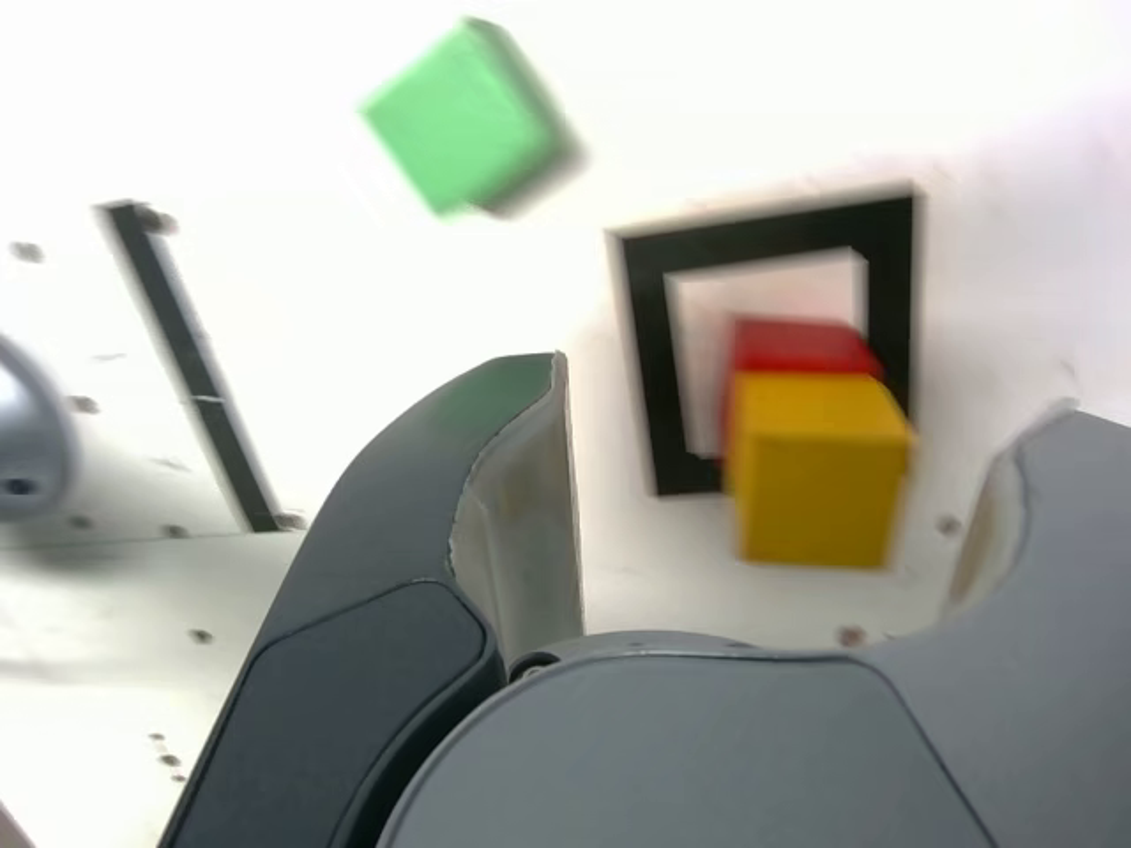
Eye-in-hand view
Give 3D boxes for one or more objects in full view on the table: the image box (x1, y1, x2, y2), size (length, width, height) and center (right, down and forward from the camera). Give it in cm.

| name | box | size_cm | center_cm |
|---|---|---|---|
| green cube | [361, 19, 567, 212] | [4.2, 4.1, 4.1] | [-2.5, -9.0, 20.6] |
| red cube | [721, 318, 884, 452] | [5.1, 2.4, 3.4] | [7.1, -2.4, 22.7] |

